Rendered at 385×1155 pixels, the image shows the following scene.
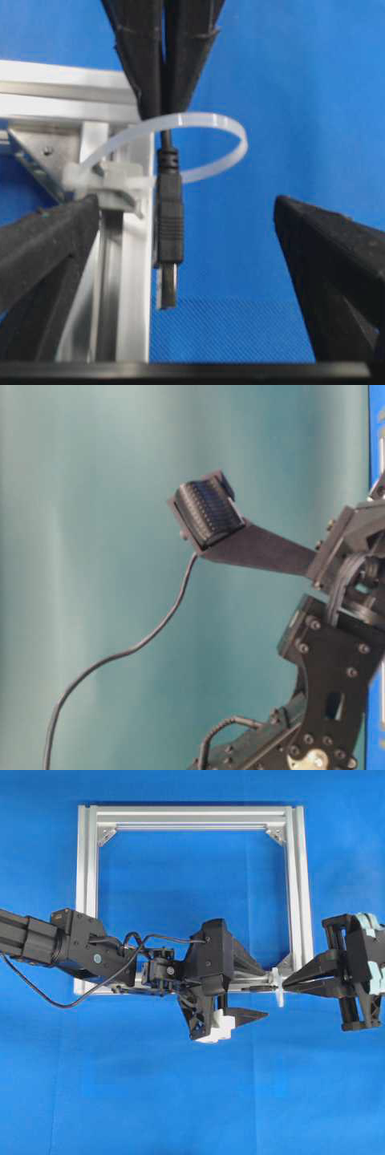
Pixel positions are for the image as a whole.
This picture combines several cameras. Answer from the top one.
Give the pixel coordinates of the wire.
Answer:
(169, 215)

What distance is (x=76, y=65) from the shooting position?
0.849 ft

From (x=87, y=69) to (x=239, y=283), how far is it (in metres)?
0.112

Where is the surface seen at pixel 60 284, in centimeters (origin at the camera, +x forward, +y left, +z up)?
(12.5, 3.3, -2.3)

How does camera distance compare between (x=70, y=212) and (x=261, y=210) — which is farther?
(x=261, y=210)

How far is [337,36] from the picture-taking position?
0.307 metres

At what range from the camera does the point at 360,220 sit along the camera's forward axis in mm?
241

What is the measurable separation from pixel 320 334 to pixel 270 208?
11.9 centimetres

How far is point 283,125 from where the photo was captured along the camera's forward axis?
0.263 meters

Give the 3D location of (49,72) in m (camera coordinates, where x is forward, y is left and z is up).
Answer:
(0.216, 0.061, 0.051)

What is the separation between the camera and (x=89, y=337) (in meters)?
0.167

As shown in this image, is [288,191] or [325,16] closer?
[288,191]

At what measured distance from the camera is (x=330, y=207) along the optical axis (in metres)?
0.242

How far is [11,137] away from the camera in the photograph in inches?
8.16

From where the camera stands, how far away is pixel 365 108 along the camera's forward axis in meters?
0.280

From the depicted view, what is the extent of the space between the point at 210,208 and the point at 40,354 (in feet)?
0.423

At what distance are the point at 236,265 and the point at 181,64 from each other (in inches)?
3.81

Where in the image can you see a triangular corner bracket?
[40, 156]

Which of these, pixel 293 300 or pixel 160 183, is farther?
pixel 293 300
